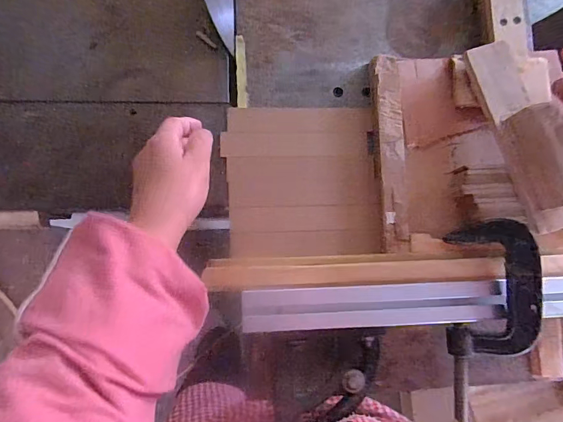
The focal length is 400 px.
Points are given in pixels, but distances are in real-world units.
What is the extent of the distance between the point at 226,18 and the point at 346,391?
422 millimetres

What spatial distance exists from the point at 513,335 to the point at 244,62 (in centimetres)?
39.8

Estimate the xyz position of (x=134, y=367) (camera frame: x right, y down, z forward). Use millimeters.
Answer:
(-95, 101, 259)

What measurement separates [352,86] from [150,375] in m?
0.359

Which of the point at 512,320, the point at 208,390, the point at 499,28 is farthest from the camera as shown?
the point at 208,390

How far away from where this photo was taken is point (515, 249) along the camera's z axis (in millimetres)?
399

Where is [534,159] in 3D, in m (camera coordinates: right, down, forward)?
(0.250, -0.051, 0.397)

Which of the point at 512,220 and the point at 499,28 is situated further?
the point at 499,28

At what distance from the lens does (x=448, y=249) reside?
419mm

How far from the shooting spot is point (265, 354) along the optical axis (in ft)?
1.359

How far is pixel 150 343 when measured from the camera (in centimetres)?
27.1

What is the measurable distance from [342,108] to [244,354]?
0.946 feet

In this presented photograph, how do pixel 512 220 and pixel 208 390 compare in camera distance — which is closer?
pixel 512 220

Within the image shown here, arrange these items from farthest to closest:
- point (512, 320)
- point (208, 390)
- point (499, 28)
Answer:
point (208, 390), point (499, 28), point (512, 320)

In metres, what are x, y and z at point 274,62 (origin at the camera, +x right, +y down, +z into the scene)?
(-0.008, -0.169, 0.458)

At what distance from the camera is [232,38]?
0.451 metres

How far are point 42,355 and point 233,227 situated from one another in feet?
0.712

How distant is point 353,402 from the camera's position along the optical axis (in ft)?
1.358

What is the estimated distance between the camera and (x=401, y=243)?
42.0 cm

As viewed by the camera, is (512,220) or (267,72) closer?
(512,220)

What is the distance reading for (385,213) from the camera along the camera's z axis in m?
0.420

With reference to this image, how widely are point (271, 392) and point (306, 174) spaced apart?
233 millimetres

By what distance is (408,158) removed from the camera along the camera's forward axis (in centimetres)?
43.6
